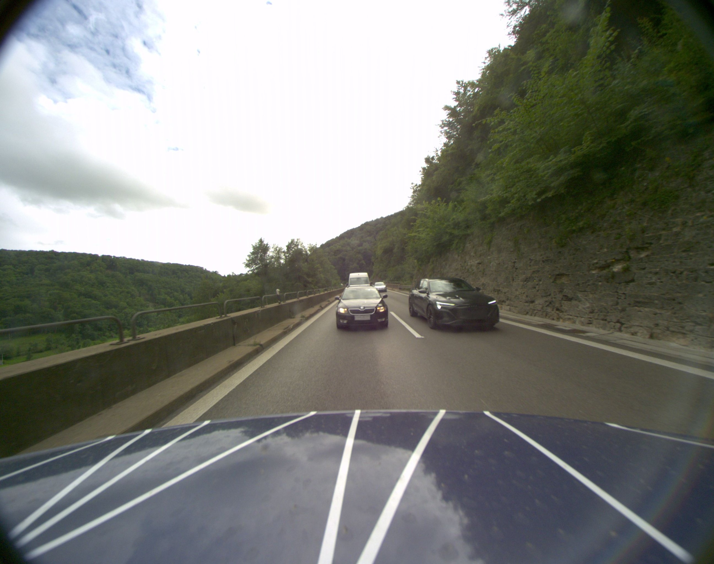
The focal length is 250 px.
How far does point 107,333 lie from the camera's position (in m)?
3.33

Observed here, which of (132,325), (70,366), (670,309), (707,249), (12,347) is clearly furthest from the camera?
(670,309)

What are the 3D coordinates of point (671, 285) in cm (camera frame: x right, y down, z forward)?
(654, 1, 524)

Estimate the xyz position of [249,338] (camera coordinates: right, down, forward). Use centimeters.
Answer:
(-302, 148, 694)

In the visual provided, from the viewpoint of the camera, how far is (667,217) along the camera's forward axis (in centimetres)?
556

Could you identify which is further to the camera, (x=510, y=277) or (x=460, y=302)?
(x=510, y=277)

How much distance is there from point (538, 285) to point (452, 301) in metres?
3.28

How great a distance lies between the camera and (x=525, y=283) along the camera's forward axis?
9.84m

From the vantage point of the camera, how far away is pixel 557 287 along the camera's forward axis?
8.25 meters

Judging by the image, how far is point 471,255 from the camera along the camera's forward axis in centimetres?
1554

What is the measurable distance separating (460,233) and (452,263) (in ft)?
8.32

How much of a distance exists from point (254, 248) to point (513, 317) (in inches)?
2987

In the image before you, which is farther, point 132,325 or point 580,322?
point 580,322

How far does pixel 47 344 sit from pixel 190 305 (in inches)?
3110

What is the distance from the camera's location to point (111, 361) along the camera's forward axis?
3.21m

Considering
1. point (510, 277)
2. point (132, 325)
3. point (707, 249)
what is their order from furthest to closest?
point (510, 277) > point (707, 249) > point (132, 325)

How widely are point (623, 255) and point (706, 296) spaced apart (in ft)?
6.31

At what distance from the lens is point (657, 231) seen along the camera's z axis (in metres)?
5.73

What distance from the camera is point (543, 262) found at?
29.9 ft

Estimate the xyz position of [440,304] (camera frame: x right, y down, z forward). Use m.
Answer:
(2.88, 0.70, 8.77)

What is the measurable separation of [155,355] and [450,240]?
59.3 ft

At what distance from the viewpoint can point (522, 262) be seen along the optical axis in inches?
406
